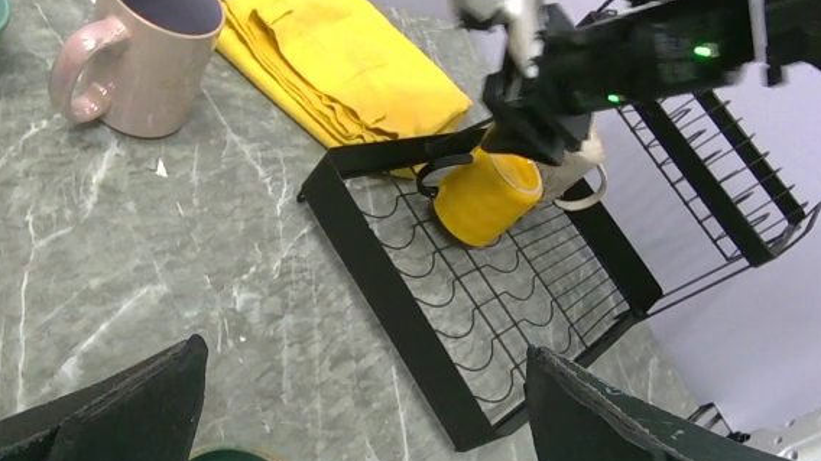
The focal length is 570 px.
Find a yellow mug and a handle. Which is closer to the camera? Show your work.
Yellow mug: at (486, 191), depth ≈ 54.9 cm
Handle: at (81, 107), depth ≈ 42.2 cm
Comparison: 42.2 < 54.9
Closer to the camera: handle
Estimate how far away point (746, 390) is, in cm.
75.7
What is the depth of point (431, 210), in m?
0.613
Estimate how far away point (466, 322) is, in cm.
55.6
